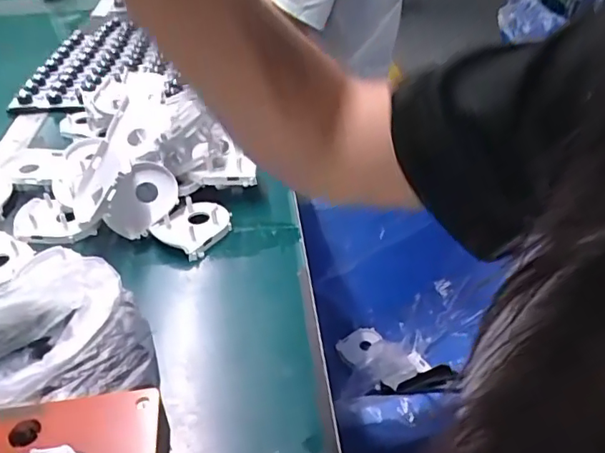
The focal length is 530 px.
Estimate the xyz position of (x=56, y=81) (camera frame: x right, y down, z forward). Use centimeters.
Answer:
(-37.8, -22.4, 82.2)

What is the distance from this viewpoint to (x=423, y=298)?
1.006 metres

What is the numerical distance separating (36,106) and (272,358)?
1.929 ft

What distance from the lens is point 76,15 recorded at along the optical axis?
1.230m

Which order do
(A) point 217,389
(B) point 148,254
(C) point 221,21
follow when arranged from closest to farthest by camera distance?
(A) point 217,389, (B) point 148,254, (C) point 221,21

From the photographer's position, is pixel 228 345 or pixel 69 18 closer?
pixel 228 345

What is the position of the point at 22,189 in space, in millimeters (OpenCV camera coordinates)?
(-317, -42, 606)

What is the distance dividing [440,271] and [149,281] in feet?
2.041

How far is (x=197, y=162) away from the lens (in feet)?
1.931

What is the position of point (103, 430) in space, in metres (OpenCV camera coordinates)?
(-0.117, 0.120, 0.314)

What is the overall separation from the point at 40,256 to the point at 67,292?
0.080 m

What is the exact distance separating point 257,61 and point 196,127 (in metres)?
0.392

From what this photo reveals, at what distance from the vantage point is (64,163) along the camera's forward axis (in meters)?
0.613

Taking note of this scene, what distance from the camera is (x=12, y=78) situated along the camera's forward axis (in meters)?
1.026

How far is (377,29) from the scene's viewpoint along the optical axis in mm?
1085

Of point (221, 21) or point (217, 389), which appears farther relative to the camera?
point (221, 21)

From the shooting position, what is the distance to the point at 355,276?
904mm

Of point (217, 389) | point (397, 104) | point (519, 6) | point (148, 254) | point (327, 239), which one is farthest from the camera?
point (519, 6)

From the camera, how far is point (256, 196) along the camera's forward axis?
0.602 meters

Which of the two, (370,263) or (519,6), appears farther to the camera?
(519,6)

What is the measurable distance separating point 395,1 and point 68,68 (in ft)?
2.136

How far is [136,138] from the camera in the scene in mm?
592

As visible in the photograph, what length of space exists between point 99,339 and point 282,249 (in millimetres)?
201
